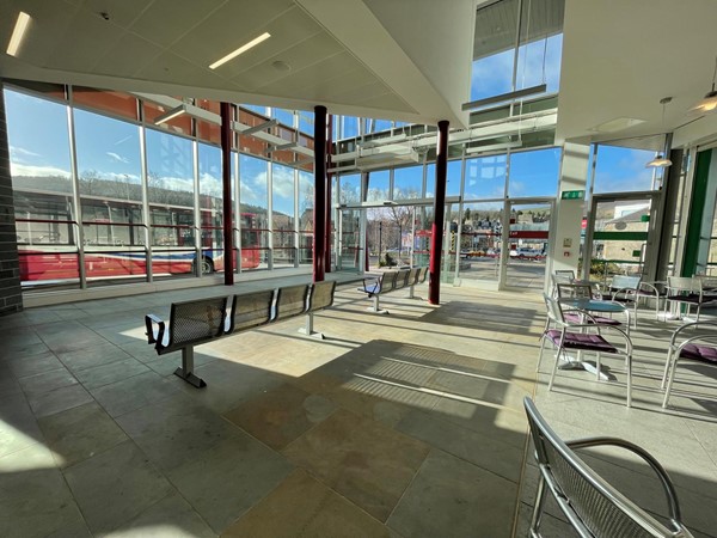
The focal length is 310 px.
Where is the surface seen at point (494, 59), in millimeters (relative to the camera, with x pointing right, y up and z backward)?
(3920, 6061, -8875)

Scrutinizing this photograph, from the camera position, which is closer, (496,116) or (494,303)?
(494,303)

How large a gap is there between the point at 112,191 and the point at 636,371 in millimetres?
10427

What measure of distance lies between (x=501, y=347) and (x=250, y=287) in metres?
6.89

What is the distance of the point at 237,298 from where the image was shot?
332cm

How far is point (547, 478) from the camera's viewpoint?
3.81 feet

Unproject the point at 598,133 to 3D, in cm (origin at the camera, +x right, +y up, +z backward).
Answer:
(556, 315, -713)

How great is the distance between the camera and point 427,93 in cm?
513

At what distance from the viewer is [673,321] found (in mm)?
5930

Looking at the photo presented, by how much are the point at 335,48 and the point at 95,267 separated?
7.32 m

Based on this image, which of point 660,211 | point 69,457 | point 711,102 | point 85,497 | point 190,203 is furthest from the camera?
point 190,203

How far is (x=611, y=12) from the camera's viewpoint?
3.34 metres

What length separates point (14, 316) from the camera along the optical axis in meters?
5.34

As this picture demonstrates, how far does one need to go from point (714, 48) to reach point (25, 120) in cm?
1140

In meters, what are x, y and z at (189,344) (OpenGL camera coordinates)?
(-1.64, -0.74, -2.98)

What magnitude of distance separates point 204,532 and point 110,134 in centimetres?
903

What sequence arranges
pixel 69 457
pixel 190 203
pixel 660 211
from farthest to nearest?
1. pixel 190 203
2. pixel 660 211
3. pixel 69 457

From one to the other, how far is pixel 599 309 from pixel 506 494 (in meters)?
2.62

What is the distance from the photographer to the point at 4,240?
5379mm

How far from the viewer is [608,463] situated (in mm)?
2018

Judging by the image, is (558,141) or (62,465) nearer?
(62,465)

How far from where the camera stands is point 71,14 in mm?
3225

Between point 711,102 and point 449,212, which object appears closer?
point 711,102
